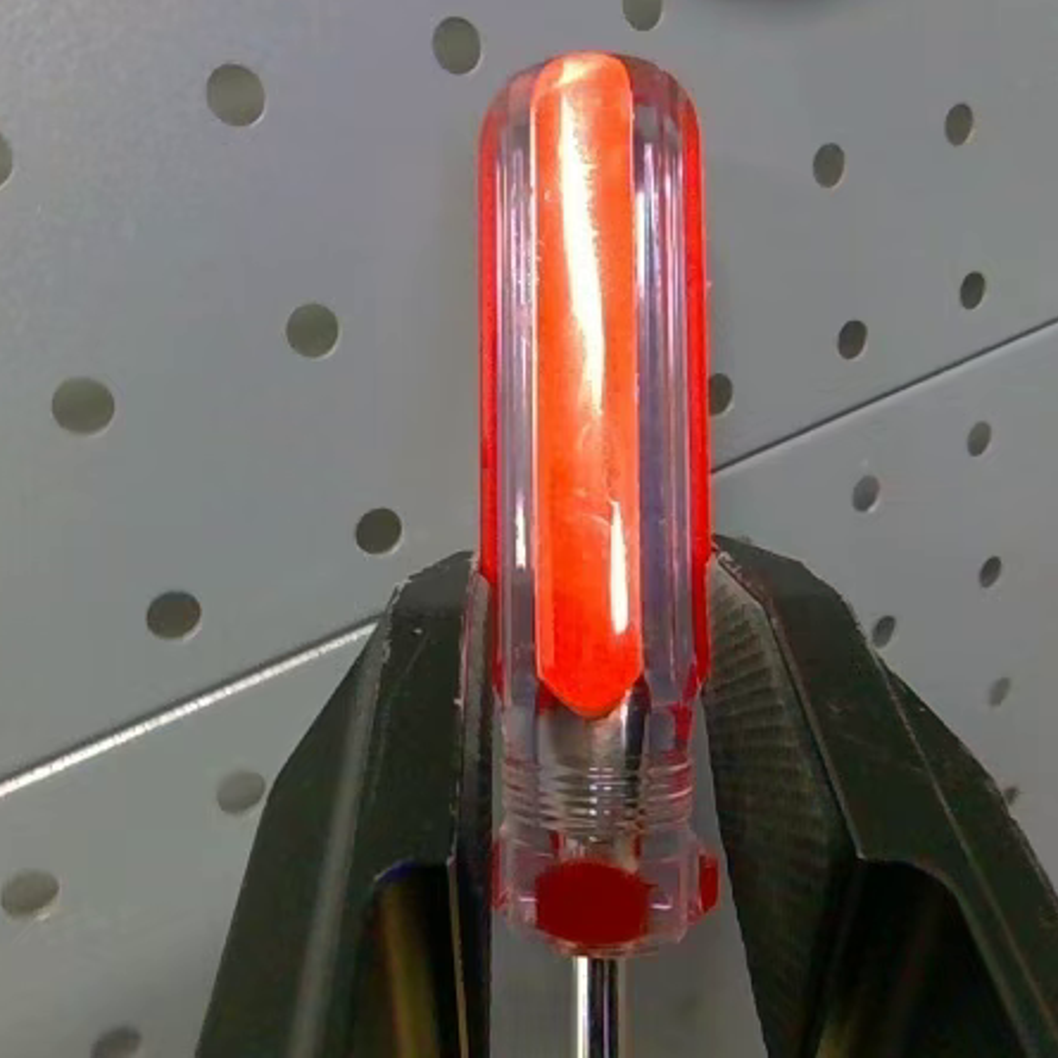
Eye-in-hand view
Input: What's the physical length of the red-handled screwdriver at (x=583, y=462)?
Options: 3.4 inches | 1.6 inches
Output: 3.4 inches
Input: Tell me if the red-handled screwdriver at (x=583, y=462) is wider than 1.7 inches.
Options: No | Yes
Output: No
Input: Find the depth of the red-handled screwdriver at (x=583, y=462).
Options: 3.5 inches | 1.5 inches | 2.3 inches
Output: 3.5 inches
